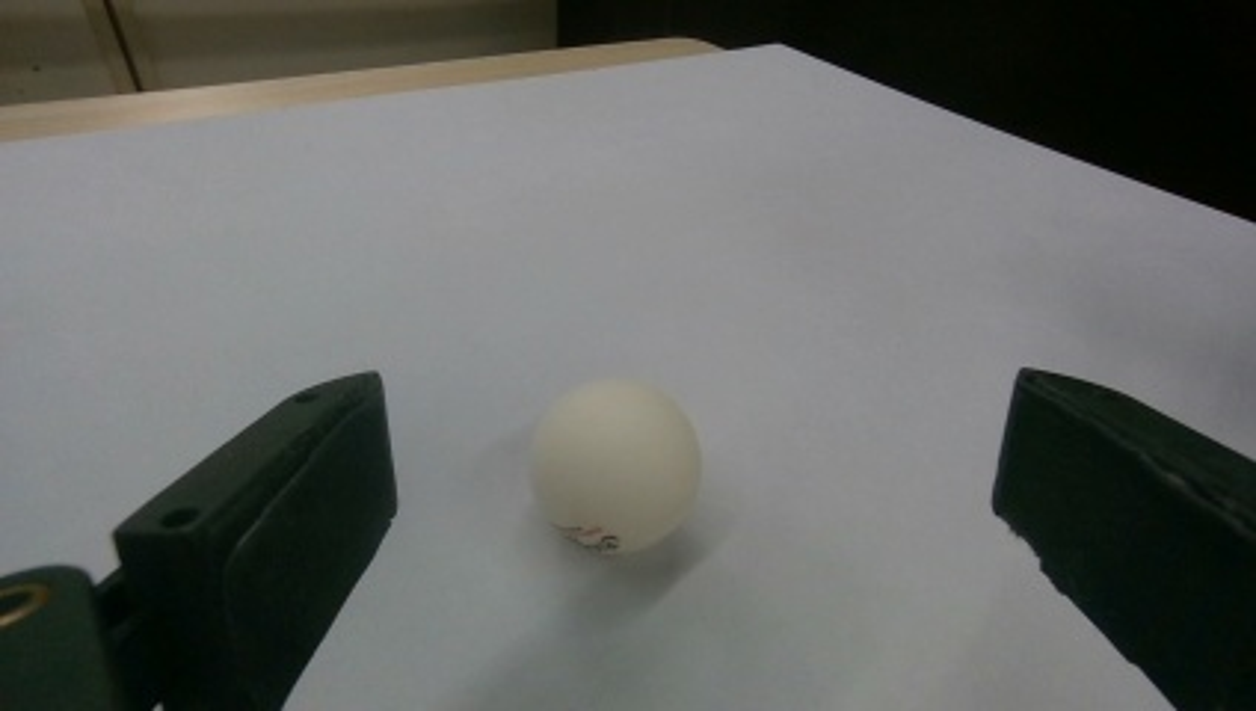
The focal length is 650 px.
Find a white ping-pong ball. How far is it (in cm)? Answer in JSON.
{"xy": [617, 463], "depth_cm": 13.6}
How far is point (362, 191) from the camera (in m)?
0.271
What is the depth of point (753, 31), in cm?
111.9
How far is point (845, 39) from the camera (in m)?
0.967
